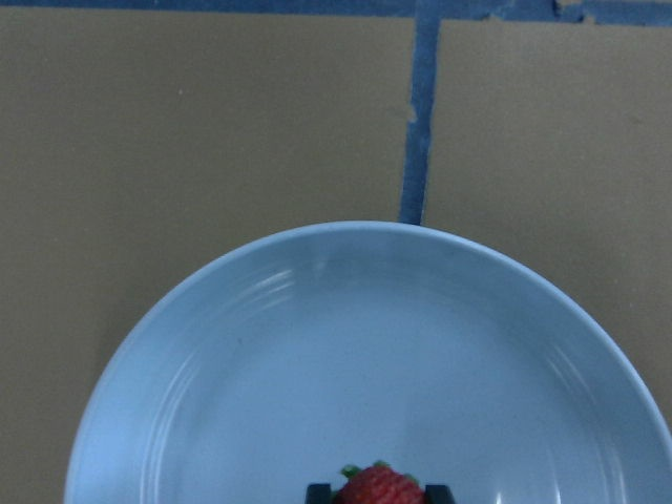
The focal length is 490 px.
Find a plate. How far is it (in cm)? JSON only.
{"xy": [332, 345], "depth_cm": 18.2}
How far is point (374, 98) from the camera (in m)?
0.19
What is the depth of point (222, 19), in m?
0.20
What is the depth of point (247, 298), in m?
0.18
